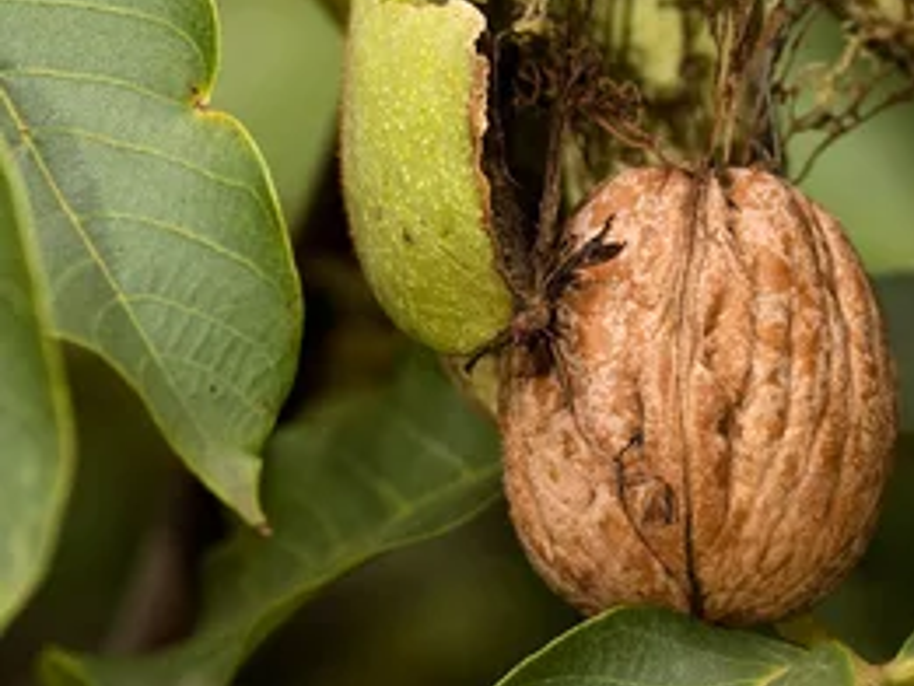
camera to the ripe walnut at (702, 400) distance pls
The depth is 35.2 cm.
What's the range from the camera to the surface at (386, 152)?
It's roughly 35.1 cm from the lens.
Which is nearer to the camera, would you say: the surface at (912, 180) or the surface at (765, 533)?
the surface at (765, 533)
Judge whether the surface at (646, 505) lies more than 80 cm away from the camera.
no
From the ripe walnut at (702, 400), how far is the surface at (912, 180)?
Around 17.5 cm, point to point.
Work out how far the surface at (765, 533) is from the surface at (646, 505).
Somewhere around 1.1 cm.
